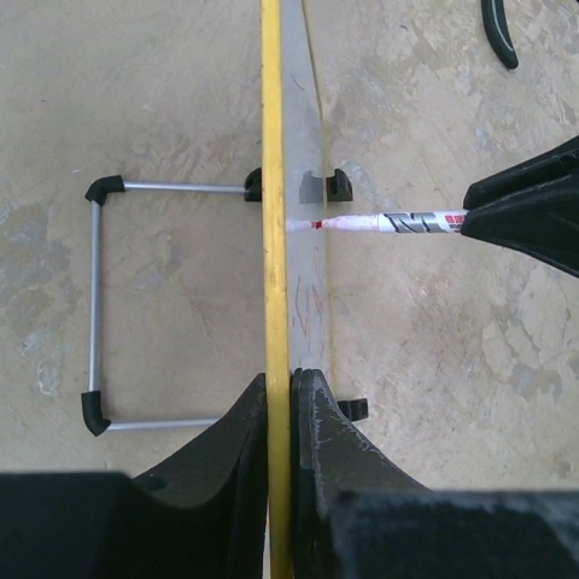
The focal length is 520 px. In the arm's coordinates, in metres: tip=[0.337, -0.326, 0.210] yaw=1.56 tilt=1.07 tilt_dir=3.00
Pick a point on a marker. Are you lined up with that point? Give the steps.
Marker: pixel (422, 222)
Spot straight below the gripper: (232, 392)
Error right in the picture ~ 0.073 m
Error up in the picture ~ 0.075 m
Picture right, in the arm's axes = (cos(yaw), sin(yaw)) = (cos(1.56), sin(1.56)) = (0.011, 1.000)
Picture up, in the arm's axes = (-sin(yaw), cos(yaw)) = (-1.000, 0.011)
Move = error right * picture right + error up * picture up = 0.073 * (0.011, 1.000) + 0.075 * (-1.000, 0.011) = (-0.074, 0.074) m
Target = tip + move = (0.337, -0.326) + (-0.074, 0.074) = (0.263, -0.252) m
Length of the move = sqrt((-0.074)**2 + 0.074**2) = 0.105 m
Lined up (within 0.02 m)? 0.105 >= 0.02, so no
